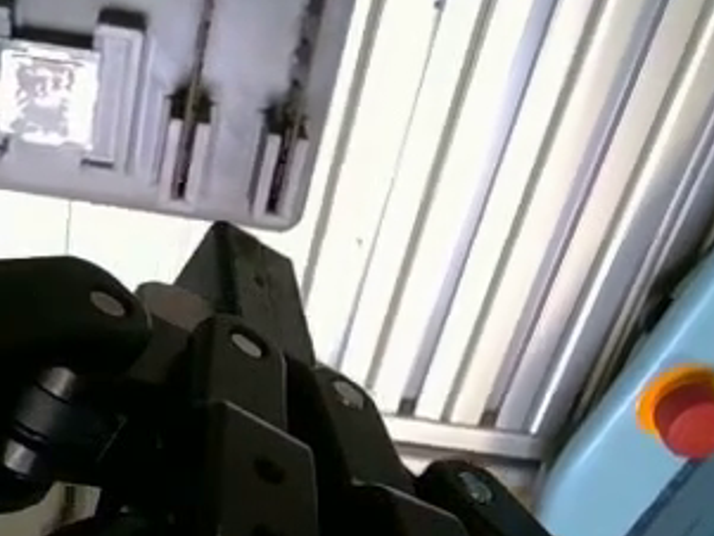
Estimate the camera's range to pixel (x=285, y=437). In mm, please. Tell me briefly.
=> Around 97 mm.
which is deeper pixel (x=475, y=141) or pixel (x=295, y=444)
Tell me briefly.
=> Pixel (x=475, y=141) is the farther one.
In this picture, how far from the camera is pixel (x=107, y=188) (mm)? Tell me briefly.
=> Approximately 359 mm.
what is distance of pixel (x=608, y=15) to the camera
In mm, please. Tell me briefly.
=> Its depth is about 364 mm.
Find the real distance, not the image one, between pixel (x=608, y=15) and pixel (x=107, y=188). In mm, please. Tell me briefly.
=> Around 196 mm, point to point.
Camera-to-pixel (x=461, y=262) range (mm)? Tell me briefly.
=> 409 mm, roughly.
